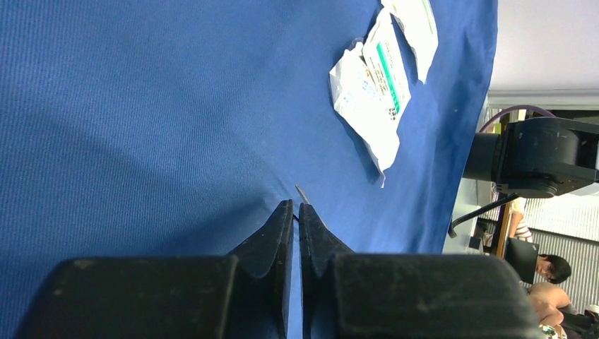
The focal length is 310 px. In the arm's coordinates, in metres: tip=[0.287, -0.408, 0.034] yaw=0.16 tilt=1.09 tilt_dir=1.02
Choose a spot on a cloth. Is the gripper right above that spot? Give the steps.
Cloth: at (171, 123)
Spot straight below the gripper: (277, 204)
Offset right in the picture ≈ -0.056 m
Offset up in the picture ≈ 0.039 m
Picture right, in the arm's axes = (cos(yaw), sin(yaw)) = (cos(0.16), sin(0.16)) = (0.987, 0.159)
Picture up, in the arm's axes = (-sin(yaw), cos(yaw)) = (-0.159, 0.987)
Move = offset right × picture right + offset up × picture up = -0.056 × (0.987, 0.159) + 0.039 × (-0.159, 0.987) = (-0.061, 0.030) m
New position = tip + move = (0.287, -0.408) + (-0.061, 0.030) = (0.226, -0.378) m
Length of the move = √((-0.061)² + 0.030²) = 0.068 m
Lined up (within 0.02 m)? 0.068 ≥ 0.02, so no
